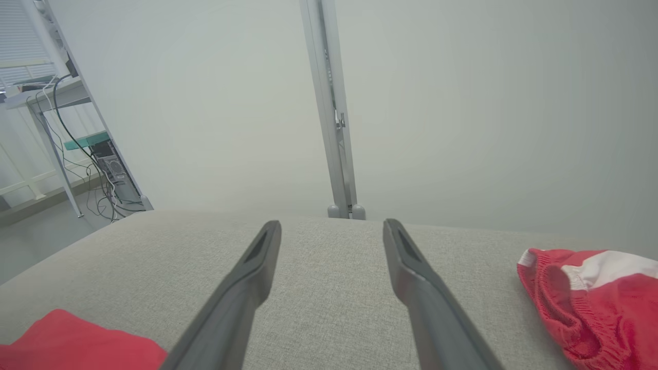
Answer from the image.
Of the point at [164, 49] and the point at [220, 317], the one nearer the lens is the point at [220, 317].
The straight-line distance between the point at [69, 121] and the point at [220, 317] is 179.5 cm.
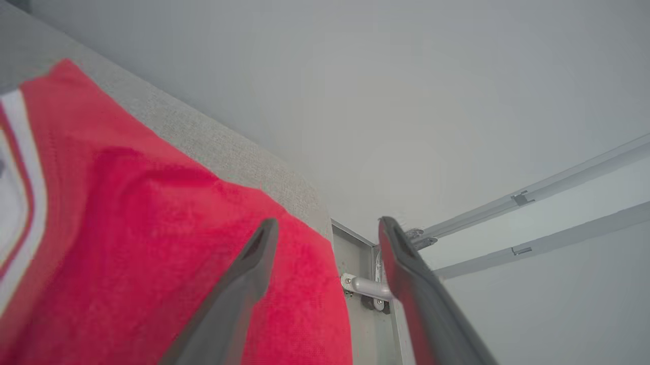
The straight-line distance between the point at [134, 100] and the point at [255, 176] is 12.3 cm.
